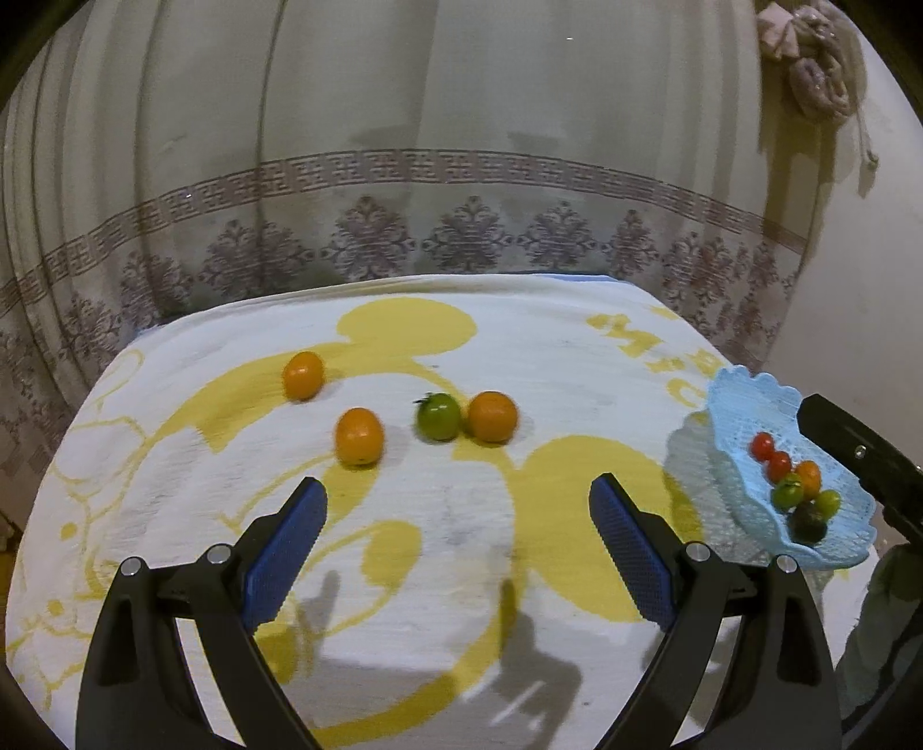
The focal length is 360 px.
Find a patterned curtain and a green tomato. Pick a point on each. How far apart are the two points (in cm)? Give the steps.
Patterned curtain: at (461, 172), depth: about 43.8 cm
Green tomato: at (438, 417), depth: about 25.4 cm
Gap across the image: about 31.9 cm
Depth gap = 43.8 - 25.4 = 18.4 cm
Distance = sqrt(gap across the image^2 + depth gap^2) = sqrt(31.9^2 + 18.4^2) = 36.8 cm
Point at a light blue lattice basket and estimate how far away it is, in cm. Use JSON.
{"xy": [745, 404], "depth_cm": 25.9}
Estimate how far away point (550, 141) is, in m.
0.44
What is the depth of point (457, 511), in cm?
21.9
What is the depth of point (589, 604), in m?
0.17
